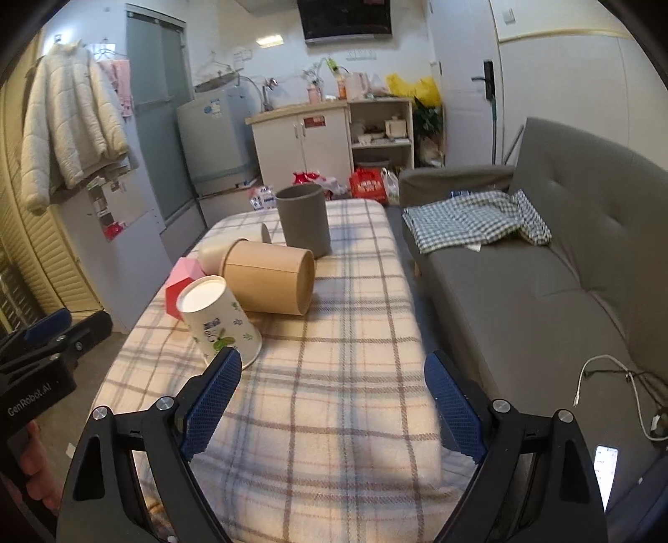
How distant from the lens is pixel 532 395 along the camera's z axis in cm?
33.8

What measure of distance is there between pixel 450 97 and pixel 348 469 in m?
2.203

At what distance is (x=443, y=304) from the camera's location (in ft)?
2.116

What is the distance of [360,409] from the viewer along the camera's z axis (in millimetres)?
197

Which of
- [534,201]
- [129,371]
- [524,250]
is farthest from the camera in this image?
[534,201]

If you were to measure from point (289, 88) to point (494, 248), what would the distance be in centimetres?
205.7

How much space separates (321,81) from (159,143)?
1.388 m

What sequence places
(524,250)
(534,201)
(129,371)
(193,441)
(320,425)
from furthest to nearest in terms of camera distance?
(534,201)
(524,250)
(129,371)
(320,425)
(193,441)

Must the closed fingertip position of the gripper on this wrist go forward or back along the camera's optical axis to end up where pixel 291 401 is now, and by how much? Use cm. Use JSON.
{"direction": "forward", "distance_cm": 8.1}

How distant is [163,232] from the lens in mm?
1451

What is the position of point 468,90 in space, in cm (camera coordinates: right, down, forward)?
(87.9, -124.2, 116.5)

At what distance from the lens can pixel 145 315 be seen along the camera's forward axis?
1.072ft

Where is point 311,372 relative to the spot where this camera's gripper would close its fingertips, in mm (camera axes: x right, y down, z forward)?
(-23, 52, 105)

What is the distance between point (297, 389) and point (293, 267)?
0.119 m

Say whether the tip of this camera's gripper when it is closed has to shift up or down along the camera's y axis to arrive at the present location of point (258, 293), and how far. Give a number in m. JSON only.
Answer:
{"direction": "up", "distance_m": 0.023}

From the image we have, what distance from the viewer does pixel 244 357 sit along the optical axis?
9.45 inches

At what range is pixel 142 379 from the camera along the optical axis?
232 mm

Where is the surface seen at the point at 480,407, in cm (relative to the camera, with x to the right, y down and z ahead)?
(4.8, 4.2, 6.7)

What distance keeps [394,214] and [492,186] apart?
2.760 ft

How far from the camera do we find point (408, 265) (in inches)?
47.33

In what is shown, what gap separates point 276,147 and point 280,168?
0.174 meters

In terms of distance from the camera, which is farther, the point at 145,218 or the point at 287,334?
the point at 145,218

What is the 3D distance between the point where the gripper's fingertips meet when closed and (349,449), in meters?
0.104

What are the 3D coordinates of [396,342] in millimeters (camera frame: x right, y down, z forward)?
(63, 63, 249)

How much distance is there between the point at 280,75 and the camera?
65.18 inches

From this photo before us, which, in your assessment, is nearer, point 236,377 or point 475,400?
point 475,400

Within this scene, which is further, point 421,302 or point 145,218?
point 145,218
